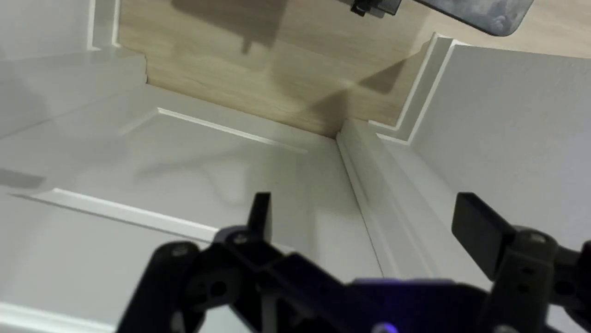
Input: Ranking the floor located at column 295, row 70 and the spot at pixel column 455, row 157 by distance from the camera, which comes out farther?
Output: the floor located at column 295, row 70
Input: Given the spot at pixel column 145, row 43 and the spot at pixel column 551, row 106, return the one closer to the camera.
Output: the spot at pixel column 551, row 106
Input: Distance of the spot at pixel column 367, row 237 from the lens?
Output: 734 mm
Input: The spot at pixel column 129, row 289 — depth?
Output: 403 mm
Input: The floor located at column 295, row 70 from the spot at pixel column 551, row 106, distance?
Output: 783 mm
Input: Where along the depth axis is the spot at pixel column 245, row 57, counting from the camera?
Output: 1192 mm
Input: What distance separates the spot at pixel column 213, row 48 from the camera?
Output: 1177 mm
